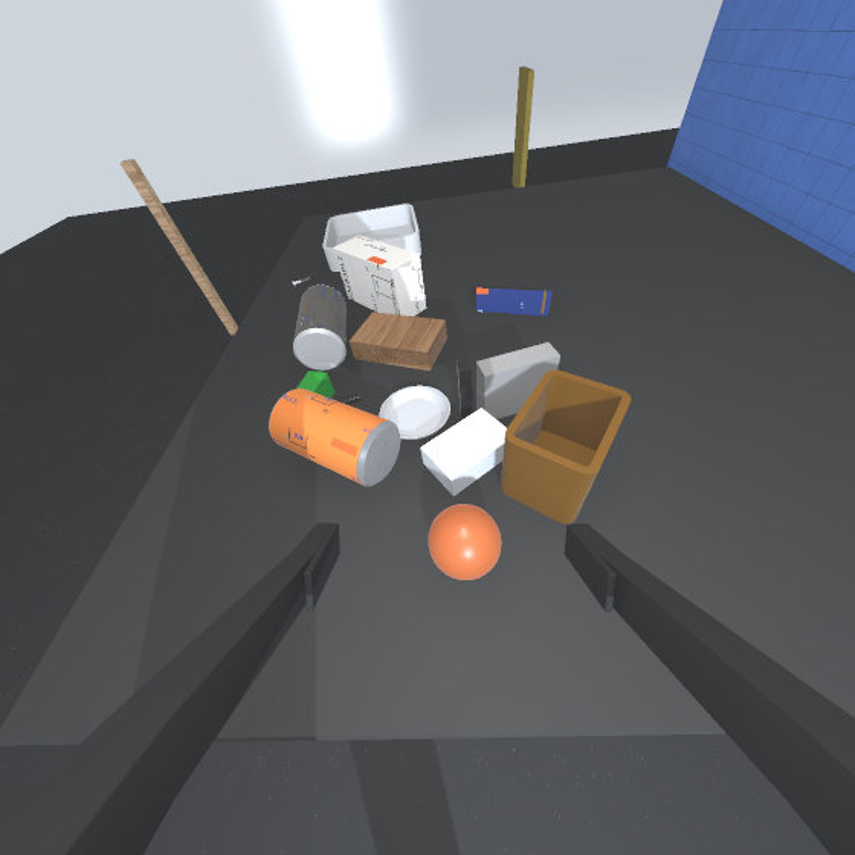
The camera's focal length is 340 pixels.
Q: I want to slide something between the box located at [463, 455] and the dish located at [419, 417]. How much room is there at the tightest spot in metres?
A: 0.018
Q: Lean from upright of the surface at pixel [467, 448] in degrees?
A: 90
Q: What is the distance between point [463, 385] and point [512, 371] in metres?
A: 0.050
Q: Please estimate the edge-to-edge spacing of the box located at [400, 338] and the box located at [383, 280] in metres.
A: 0.021
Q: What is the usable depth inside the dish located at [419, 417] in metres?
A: 0.010
